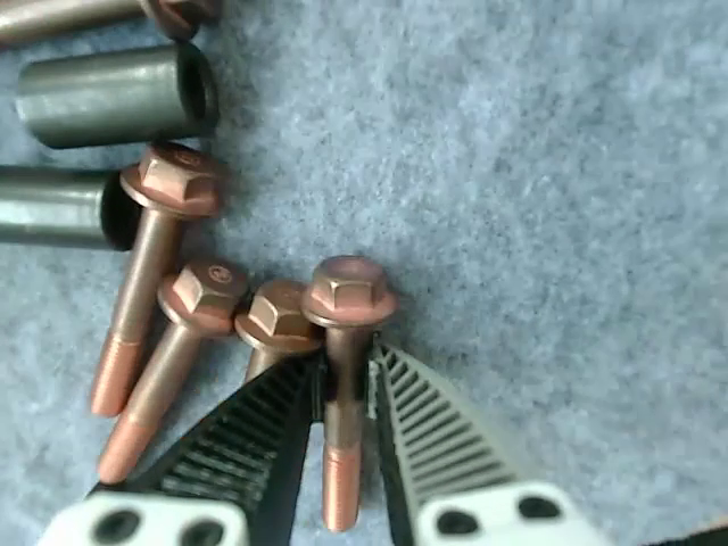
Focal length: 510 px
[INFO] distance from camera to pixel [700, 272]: 11.3 cm
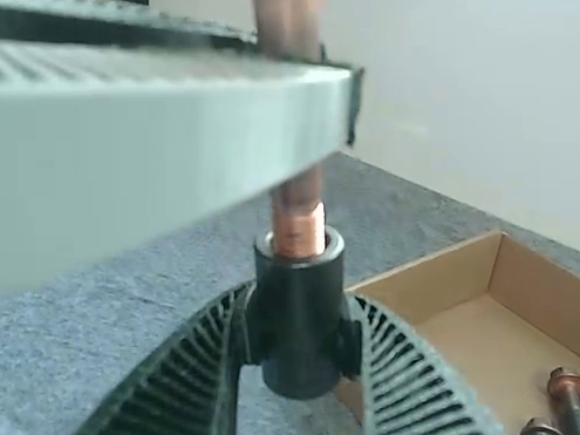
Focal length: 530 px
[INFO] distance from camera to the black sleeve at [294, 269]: 10.4 cm
